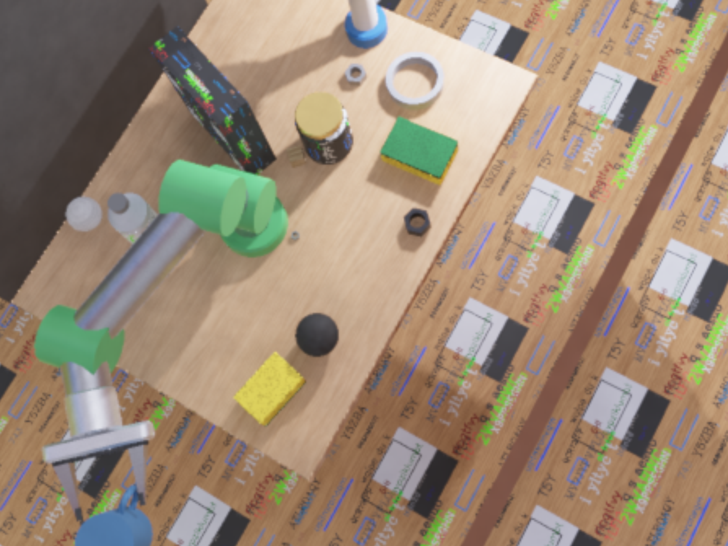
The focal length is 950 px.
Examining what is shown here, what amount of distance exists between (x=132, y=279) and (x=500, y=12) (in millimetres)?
1561

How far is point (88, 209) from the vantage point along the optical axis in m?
1.52

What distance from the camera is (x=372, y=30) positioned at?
61.83 inches

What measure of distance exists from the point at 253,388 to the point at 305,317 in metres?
0.13

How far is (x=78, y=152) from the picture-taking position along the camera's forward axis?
1878mm

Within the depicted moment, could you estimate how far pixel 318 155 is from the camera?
59.44 inches

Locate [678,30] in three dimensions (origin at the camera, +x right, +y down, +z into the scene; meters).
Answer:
(0.804, -0.621, 2.425)

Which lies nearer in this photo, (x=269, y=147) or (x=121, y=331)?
(x=121, y=331)

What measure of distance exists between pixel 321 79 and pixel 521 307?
2.981 feet

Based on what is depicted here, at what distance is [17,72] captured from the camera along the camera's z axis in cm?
159.8

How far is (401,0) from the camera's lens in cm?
254.1

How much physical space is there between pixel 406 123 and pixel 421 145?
0.05 metres

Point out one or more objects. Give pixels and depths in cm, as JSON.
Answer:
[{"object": "jar", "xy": [323, 127], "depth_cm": 144.3}, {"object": "sponge", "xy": [269, 390], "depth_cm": 141.8}, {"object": "mug", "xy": [114, 537], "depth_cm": 123.1}]

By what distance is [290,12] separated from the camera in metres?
1.64

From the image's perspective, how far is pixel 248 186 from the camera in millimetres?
1376

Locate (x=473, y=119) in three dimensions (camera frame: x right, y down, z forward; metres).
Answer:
(0.178, -0.250, 1.543)
